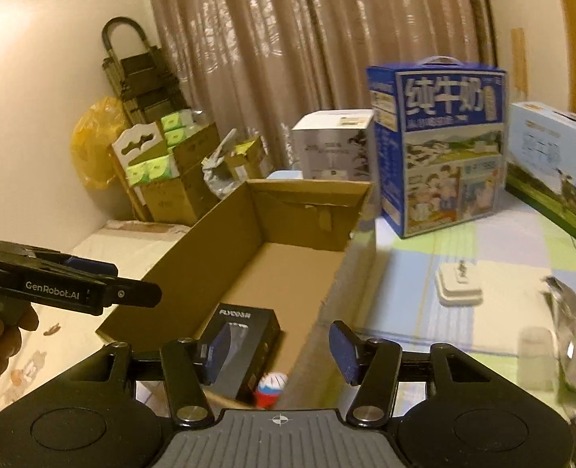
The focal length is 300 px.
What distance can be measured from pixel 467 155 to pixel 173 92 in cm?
192.7

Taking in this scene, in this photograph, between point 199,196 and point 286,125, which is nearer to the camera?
point 199,196

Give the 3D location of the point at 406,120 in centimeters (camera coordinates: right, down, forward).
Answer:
(16.5, -16.1, 37.5)

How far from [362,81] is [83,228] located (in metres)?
1.70

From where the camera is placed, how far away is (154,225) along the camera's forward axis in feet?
4.42

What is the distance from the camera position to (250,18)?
52.33 inches

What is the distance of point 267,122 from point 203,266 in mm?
1490

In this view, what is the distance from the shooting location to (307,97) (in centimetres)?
153.7

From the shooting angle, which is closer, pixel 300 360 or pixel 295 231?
pixel 300 360

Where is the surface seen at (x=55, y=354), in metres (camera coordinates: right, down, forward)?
(-0.821, 0.408, 0.756)

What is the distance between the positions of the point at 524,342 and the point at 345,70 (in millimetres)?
1426

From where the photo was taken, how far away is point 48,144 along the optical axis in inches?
45.16

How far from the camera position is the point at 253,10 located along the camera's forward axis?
50.56 inches

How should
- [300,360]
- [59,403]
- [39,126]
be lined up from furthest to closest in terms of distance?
[39,126] → [300,360] → [59,403]

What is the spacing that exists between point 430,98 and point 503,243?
0.900ft

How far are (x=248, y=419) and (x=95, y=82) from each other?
1.93m

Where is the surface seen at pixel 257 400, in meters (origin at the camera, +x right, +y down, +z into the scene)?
(-0.031, 0.171, 0.273)

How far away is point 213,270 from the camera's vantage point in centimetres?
43.5

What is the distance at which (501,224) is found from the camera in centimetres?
46.1

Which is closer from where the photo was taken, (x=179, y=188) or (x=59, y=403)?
(x=59, y=403)

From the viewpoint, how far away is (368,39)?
117.7 centimetres

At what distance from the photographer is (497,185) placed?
17.86 inches

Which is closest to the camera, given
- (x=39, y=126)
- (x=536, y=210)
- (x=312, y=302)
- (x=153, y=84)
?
(x=312, y=302)
